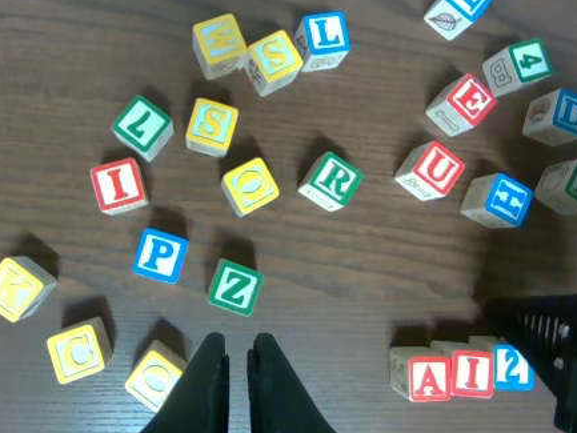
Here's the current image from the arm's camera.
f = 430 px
Jaw opening for the yellow block near (275, 53)? [centimetres] A rough figure will do. Number only.
3
Camera distance of the blue block near (161, 251)? [centimetres] A rough figure will do. Number only.
28
Work out how far the green block near (236, 283) is from the camera's viewpoint. [centimetres] A rough figure will do. Number only.
28
Please compute the straight-line distance between the blue block near (161, 251) and the yellow block near (275, 53). [centimetres] A rough figure will do. Number only.
16
How wide do my fingers need to spread to hold the blue block near (161, 251)? [centimetres] A rough figure will do. Number only.
3
For the green block near (236, 283), is its width over 1.6 centimetres?
Yes.
